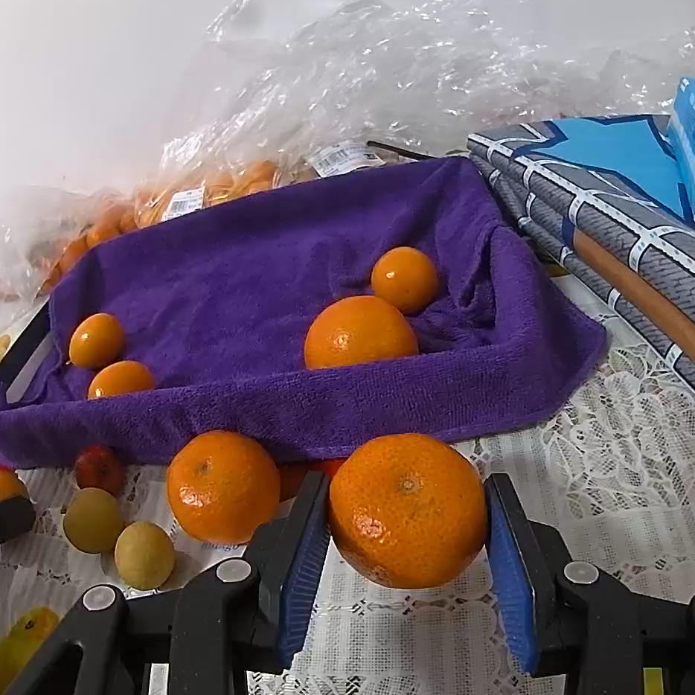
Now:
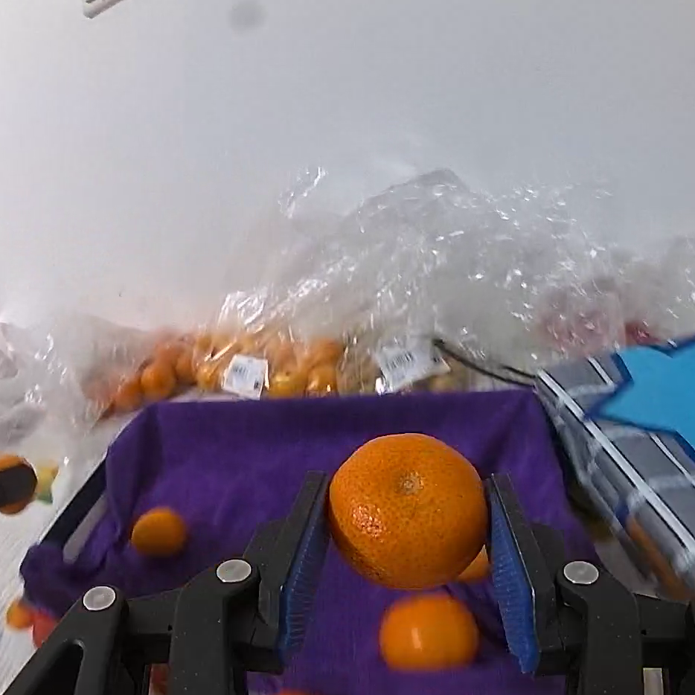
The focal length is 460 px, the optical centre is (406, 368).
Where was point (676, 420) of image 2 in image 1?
[615, 165]
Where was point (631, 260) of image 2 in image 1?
[563, 63]
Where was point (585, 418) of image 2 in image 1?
[516, 155]
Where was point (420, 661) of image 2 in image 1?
[347, 362]
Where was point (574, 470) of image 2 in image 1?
[516, 220]
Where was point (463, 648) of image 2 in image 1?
[397, 345]
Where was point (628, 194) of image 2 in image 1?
[556, 8]
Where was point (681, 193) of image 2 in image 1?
[612, 9]
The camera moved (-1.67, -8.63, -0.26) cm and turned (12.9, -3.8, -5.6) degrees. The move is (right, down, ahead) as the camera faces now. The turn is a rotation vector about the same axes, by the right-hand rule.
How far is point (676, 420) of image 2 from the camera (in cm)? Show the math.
In image 1: (615, 165)
Lens distortion: too large to triangulate
Depth ≈ 25.3 cm
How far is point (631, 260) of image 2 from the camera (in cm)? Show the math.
In image 1: (563, 63)
Lens distortion: too large to triangulate
Depth ≈ 39.3 cm
